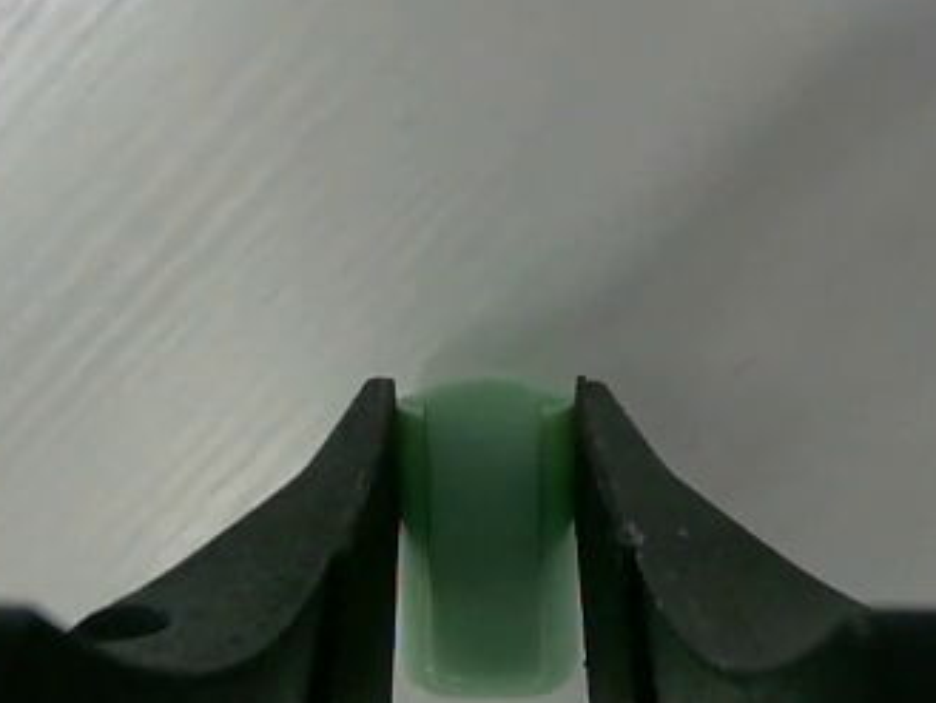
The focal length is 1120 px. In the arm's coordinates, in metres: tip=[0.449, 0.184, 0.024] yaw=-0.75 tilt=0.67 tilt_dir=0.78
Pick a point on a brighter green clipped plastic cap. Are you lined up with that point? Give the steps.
Brighter green clipped plastic cap: at (490, 624)
Where the gripper would land if it went straight down: (486, 420)
Gap right in the picture ≈ 0.000 m
Gap up in the picture ≈ -0.022 m
Picture right, in the arm's axes = (cos(yaw), sin(yaw)) = (cos(-0.75), sin(-0.75)) = (0.732, -0.682)
Picture up, in the arm's axes = (-sin(yaw), cos(yaw)) = (0.682, 0.732)
Move = gap right * picture right + gap up * picture up = 0.000 * (0.732, -0.682) + (-0.022) * (0.682, 0.732) = (-0.015, -0.016) m
New position = tip + move = (0.449, 0.184) + (-0.015, -0.016) = (0.434, 0.168) m
Length of the move = sqrt((-0.015)^2 + (-0.016)^2) = 0.022 m
Lined up (within 0.02 m)? 0.022 >= 0.02, so no
